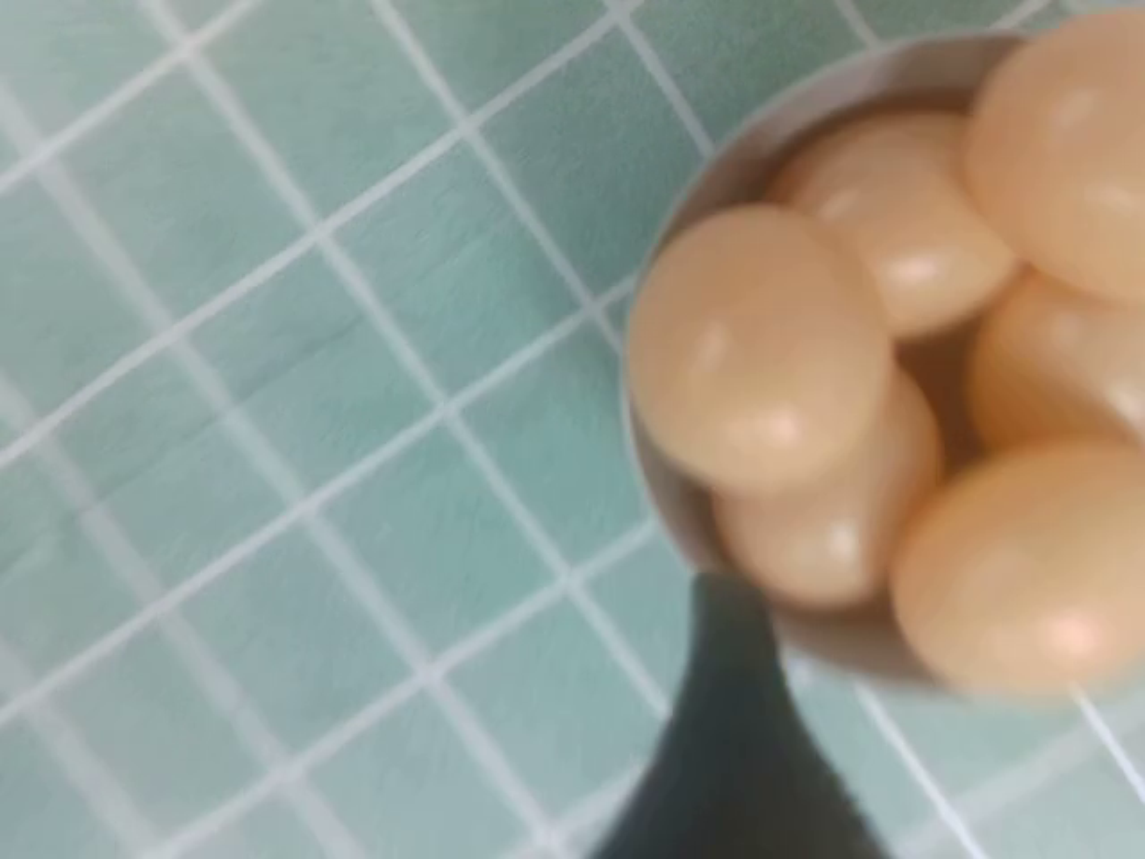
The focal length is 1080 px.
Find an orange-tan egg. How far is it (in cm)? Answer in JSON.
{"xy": [1015, 573], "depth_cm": 17.4}
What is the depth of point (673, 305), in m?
0.177
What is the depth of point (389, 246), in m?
0.236
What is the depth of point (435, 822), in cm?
25.1
